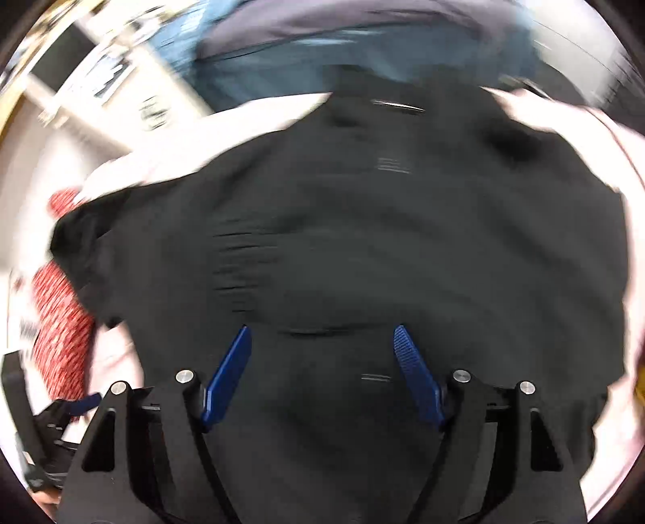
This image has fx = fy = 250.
Question: Which is more close to camera, point [409, 109] or point [312, 419]?
Answer: point [312, 419]

Question: distance camera the jacket at [383, 242]
I need it in centimeters.
Answer: 21.4

Question: Is point [146, 114] nearer to the camera than point [347, 382], or the other way round?
Answer: point [347, 382]

Question: From this vantage point, how far off is point [506, 248] (centimeters)?
Answer: 18.3

